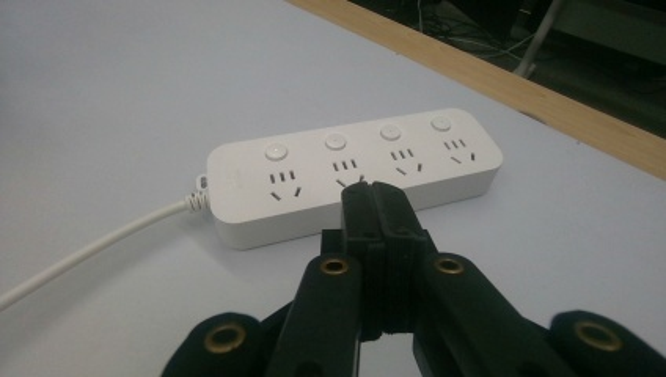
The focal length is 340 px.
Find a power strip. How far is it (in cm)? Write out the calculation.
Pixel: (278, 176)
Edge pixels: (211, 201), (496, 144)
Apparent size = √((496 - 211)² + (201 - 144)²) = 291 px
Physical size ≈ 20.4 cm
Depth = focal length × physical size / apparent size = 340 × 20.4 / 291 = 23.8 cm
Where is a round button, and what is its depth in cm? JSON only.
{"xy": [275, 151], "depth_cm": 23.4}
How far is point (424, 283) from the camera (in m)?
0.067
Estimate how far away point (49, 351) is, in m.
0.177
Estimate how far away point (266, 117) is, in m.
0.304
